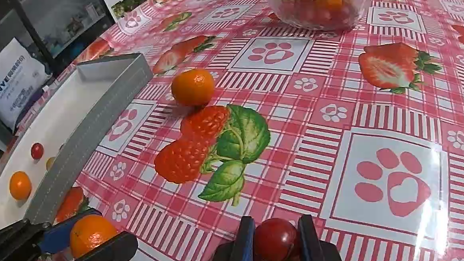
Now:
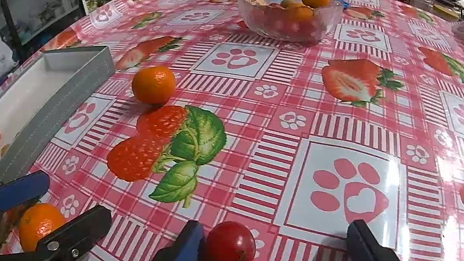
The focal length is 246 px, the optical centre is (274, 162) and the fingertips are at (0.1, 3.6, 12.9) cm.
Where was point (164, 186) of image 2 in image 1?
[212, 186]
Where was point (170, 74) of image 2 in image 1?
[209, 75]
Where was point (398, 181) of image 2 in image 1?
[440, 169]
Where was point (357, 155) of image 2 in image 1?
[399, 144]
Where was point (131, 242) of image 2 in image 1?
[182, 241]
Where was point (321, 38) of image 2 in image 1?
[355, 24]
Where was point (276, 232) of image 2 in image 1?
[322, 225]
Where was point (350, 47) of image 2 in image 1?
[384, 31]
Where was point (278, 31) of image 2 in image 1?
[311, 21]
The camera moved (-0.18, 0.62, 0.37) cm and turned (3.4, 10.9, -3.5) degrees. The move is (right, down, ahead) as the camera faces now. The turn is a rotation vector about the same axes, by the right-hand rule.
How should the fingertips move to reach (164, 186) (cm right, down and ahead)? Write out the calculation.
Match in image 1: (212, 186)
Lens distortion: too large to triangulate
Depth by eye ≈ 14.1 cm
Right of the camera ≈ -6.8 cm
Down from the camera ≈ 1.5 cm
From the fingertips = (right, down, depth) - fingertips = (-6.8, 1.5, 14.1) - (0.1, 3.6, 12.9) = (-6.9, -2.1, 1.2) cm
If I closed now, would that point be between the fingertips? no
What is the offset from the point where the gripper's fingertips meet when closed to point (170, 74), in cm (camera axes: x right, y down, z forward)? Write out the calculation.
Match in image 1: (209, 75)
Lens distortion: too large to triangulate
Depth by eye ≈ 17.7 cm
Right of the camera ≈ -8.4 cm
Down from the camera ≈ -7.2 cm
From the fingertips = (right, down, depth) - fingertips = (-8.4, -7.2, 17.7) - (0.1, 3.6, 12.9) = (-8.5, -10.8, 4.8) cm
If I closed now, would that point be between the fingertips? no
